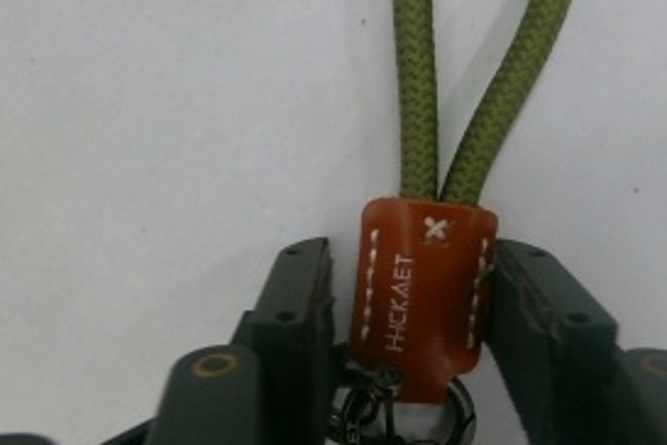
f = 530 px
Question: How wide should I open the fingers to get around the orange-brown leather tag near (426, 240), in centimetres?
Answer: 2.3

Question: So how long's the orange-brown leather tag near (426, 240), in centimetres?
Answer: 3.5

